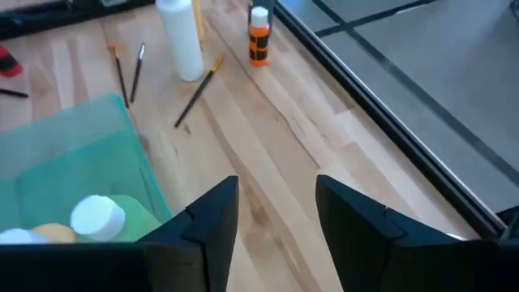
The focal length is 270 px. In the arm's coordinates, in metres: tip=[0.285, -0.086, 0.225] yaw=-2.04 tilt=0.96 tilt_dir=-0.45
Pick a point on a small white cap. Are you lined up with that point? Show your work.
Small white cap: at (98, 215)
Spot straight below the gripper: (273, 274)
Offset right in the image ~ -0.120 m
Offset up in the image ~ 0.013 m
Image right, in the arm's axes = (cos(yaw), sin(yaw)) = (cos(-2.04), sin(-2.04)) = (-0.452, -0.892)
Image up, in the arm's axes = (-sin(yaw), cos(yaw)) = (0.892, -0.452)
Move = offset right * image right + offset up * image up = -0.120 * (-0.452, -0.892) + 0.013 * (0.892, -0.452) = (0.066, 0.101) m
New position = tip + move = (0.285, -0.086) + (0.066, 0.101) = (0.351, 0.015) m
Distance to move = sqrt(0.066**2 + 0.101**2) = 0.121 m
Lined up (within 0.02 m)? 0.121 >= 0.02, so no
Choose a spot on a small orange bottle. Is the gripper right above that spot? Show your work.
Small orange bottle: at (260, 29)
Spot straight below the gripper: (273, 274)
Offset right in the image ~ -0.012 m
Offset up in the image ~ 0.354 m
Image right, in the arm's axes = (cos(yaw), sin(yaw)) = (cos(-2.04), sin(-2.04)) = (-0.452, -0.892)
Image up, in the arm's axes = (-sin(yaw), cos(yaw)) = (0.892, -0.452)
Move = offset right * image right + offset up * image up = -0.012 * (-0.452, -0.892) + 0.354 * (0.892, -0.452) = (0.321, -0.149) m
New position = tip + move = (0.285, -0.086) + (0.321, -0.149) = (0.606, -0.235) m
Distance to move = sqrt(0.321**2 + (-0.149)**2) = 0.354 m
Lined up (within 0.02 m)? 0.354 >= 0.02, so no
